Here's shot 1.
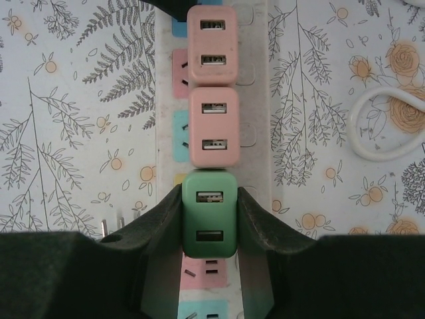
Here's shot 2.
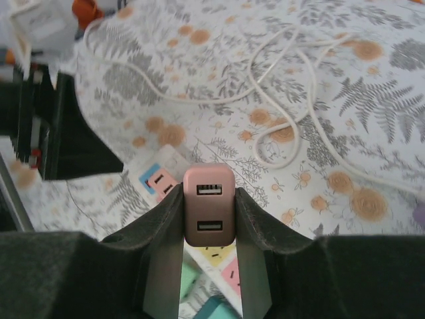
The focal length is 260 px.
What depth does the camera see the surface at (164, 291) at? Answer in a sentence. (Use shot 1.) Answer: The photo places the surface at (164, 291) at a depth of 73 mm.
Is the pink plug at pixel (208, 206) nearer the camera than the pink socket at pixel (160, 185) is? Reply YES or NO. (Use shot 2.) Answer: YES
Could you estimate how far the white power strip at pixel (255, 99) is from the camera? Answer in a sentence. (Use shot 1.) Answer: The camera sees the white power strip at pixel (255, 99) at a depth of 173 mm.
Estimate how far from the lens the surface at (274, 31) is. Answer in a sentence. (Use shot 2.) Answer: The photo places the surface at (274, 31) at a depth of 471 mm.
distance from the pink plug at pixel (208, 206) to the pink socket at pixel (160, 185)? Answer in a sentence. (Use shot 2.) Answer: The Euclidean distance from the pink plug at pixel (208, 206) to the pink socket at pixel (160, 185) measures 184 mm.
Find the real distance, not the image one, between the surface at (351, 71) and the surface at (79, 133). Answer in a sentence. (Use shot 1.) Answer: The estimated distance from the surface at (79, 133) to the surface at (351, 71) is 222 mm.
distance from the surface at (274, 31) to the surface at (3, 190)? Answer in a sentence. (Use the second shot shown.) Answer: The distance of the surface at (274, 31) from the surface at (3, 190) is about 554 mm.
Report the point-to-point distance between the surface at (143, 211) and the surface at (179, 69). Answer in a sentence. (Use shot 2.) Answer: The direct distance between the surface at (143, 211) and the surface at (179, 69) works out to 265 mm.
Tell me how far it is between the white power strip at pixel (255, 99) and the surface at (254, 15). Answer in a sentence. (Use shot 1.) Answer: Going straight from the white power strip at pixel (255, 99) to the surface at (254, 15) covers 57 mm.
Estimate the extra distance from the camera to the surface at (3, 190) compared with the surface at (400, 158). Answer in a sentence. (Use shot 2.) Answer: The surface at (3, 190) is farther from the camera than the surface at (400, 158) by 115 mm.
